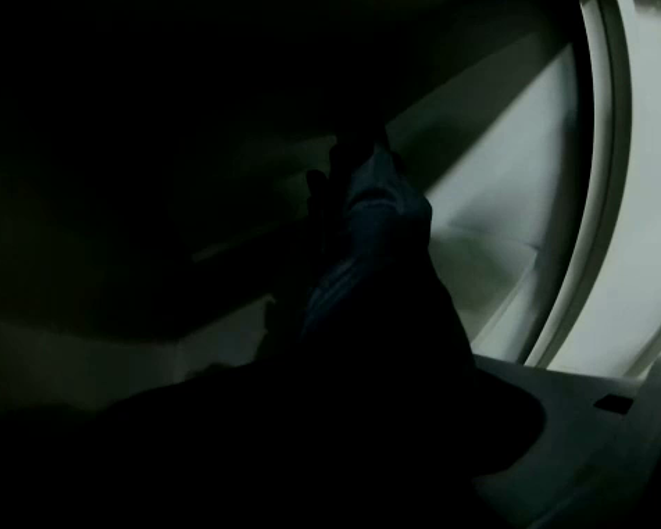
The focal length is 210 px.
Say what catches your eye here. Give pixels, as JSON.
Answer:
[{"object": "pale inner side wall", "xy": [514, 221]}, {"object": "dark folded umbrella", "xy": [371, 229]}]

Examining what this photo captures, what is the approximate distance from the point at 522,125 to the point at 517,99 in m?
0.02

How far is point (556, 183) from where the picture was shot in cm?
9.4

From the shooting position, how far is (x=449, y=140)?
0.548ft

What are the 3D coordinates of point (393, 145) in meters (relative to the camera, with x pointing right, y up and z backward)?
(0.079, 0.158, -0.240)

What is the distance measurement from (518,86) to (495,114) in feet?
0.10

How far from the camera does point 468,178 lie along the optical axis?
16.9 cm

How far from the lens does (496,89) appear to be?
9.9 centimetres

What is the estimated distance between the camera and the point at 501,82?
9.2cm

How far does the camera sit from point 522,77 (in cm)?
7.5

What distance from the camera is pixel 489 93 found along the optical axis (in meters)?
0.11

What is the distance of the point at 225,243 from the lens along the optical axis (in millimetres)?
351

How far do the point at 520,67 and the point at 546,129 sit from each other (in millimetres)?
52

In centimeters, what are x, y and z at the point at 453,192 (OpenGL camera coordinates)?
(13.3, 7.9, -19.5)
